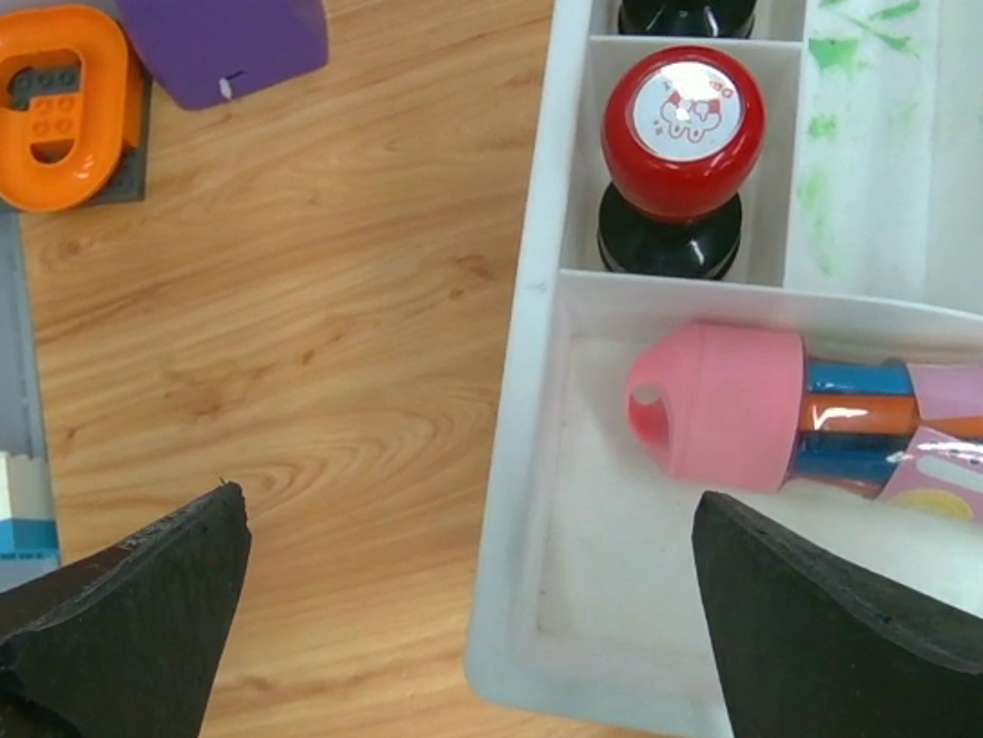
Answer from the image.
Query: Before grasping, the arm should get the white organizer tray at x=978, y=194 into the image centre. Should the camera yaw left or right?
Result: right
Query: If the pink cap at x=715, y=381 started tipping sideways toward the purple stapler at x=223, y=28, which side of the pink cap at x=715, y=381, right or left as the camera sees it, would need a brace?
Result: left
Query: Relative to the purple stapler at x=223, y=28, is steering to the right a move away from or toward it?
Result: away from
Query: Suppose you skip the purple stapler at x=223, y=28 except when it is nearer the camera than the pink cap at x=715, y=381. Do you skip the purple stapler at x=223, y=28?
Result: yes
